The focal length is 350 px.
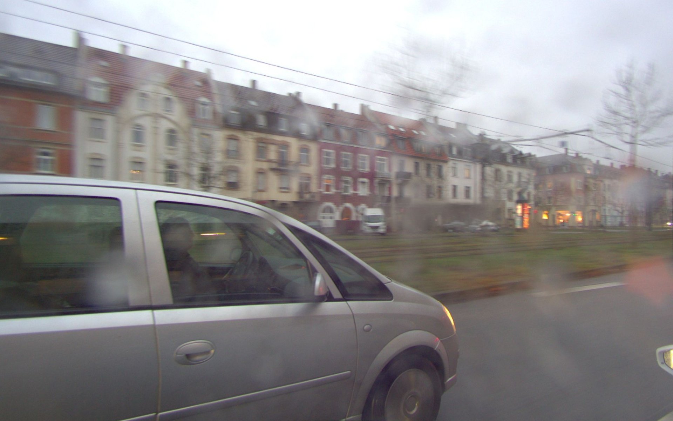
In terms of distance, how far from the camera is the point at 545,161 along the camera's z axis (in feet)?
65.8

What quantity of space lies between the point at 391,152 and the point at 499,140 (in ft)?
77.9

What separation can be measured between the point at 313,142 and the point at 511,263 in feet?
118

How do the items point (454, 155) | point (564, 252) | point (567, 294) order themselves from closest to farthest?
1. point (567, 294)
2. point (564, 252)
3. point (454, 155)

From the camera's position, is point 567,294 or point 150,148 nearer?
point 567,294

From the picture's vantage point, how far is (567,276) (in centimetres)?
843

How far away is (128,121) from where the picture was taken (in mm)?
31808

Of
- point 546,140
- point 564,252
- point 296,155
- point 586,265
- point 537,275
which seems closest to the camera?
point 537,275

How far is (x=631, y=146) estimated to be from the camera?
15.2 meters

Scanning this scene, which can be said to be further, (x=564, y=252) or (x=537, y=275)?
(x=564, y=252)

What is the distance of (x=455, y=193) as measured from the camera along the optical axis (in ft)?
189

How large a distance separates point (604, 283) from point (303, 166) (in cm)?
3619

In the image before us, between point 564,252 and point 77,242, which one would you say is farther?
point 564,252

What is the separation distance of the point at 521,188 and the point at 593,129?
57.5 m

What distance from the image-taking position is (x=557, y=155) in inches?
780

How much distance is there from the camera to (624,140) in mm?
15414

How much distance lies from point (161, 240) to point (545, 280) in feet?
28.0

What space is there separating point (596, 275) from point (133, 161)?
116 feet

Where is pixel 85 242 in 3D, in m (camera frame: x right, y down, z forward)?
(-1.09, 0.12, 1.49)

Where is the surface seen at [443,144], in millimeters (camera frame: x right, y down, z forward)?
(16980, -10706, 56325)

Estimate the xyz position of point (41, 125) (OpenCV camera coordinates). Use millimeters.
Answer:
(-24647, -6970, 28628)

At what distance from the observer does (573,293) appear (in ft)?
21.9

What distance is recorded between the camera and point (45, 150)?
28.8 metres
